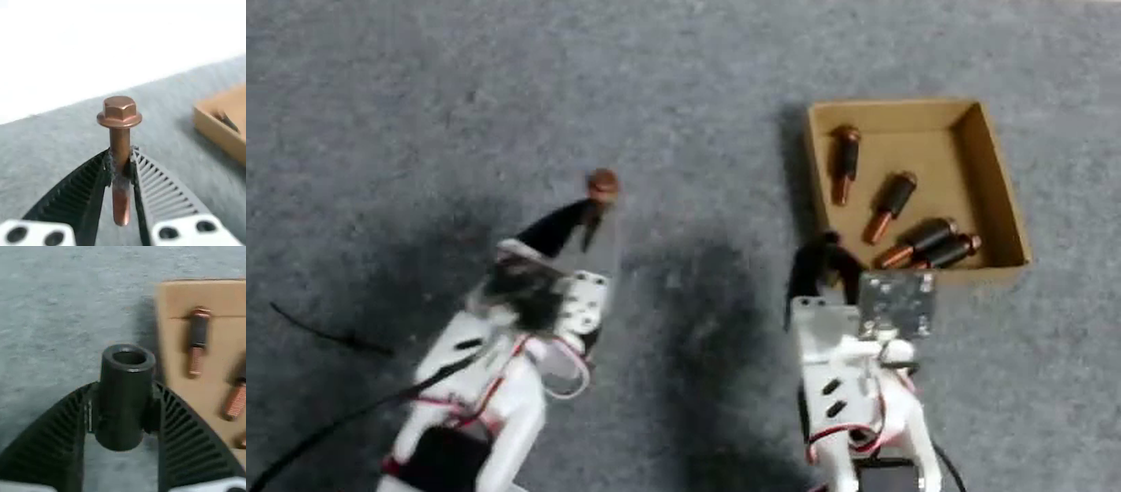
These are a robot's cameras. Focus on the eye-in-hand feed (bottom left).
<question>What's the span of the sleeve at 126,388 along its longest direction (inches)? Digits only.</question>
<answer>1.6</answer>
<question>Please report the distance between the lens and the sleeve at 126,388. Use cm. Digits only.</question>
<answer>11.0</answer>
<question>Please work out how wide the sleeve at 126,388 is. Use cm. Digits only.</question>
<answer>2.1</answer>
